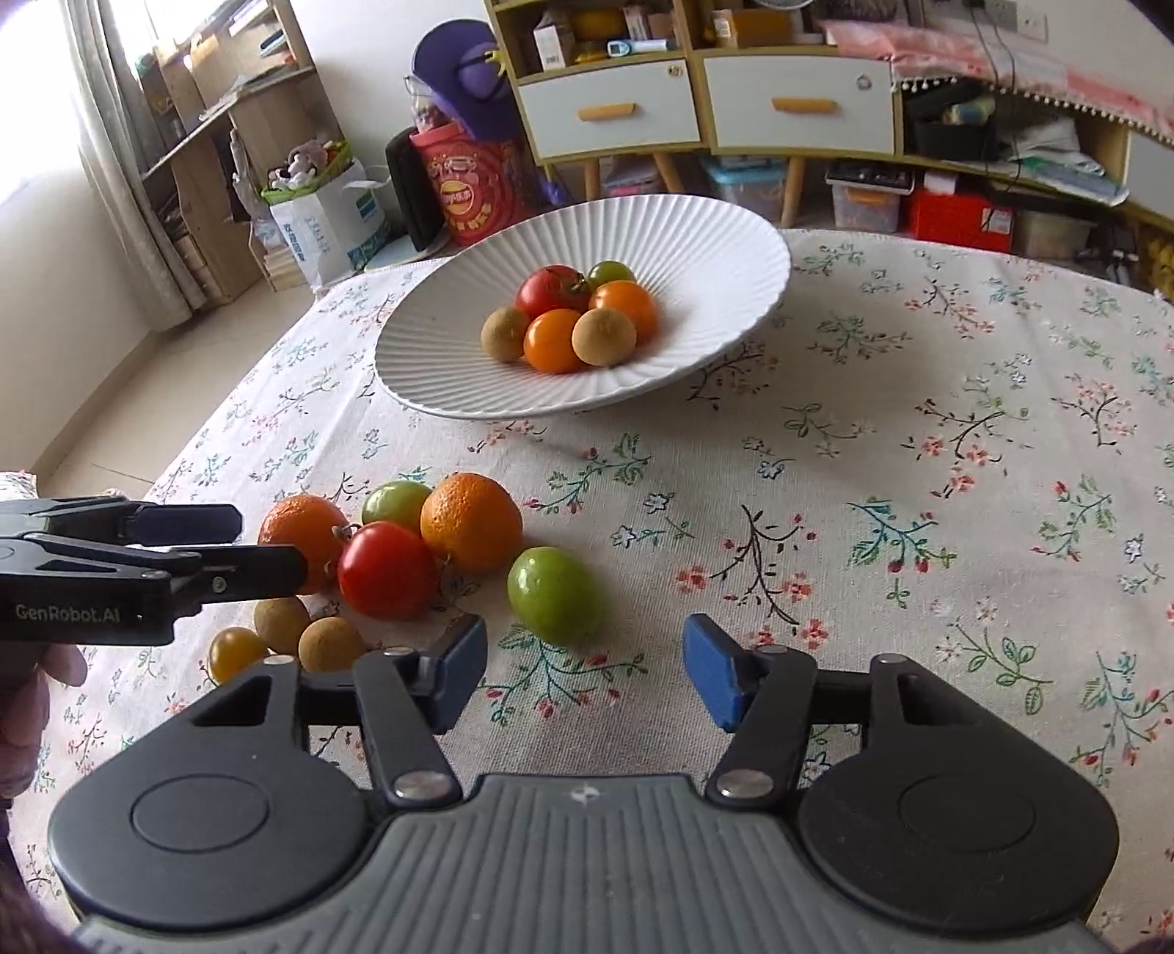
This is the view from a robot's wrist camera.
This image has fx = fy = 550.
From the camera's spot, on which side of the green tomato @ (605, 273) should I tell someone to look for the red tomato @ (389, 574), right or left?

left

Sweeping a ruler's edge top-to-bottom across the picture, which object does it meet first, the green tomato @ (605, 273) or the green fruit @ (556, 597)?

the green tomato

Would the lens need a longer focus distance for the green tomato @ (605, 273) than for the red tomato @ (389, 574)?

yes

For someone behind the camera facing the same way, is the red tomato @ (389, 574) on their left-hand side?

yes

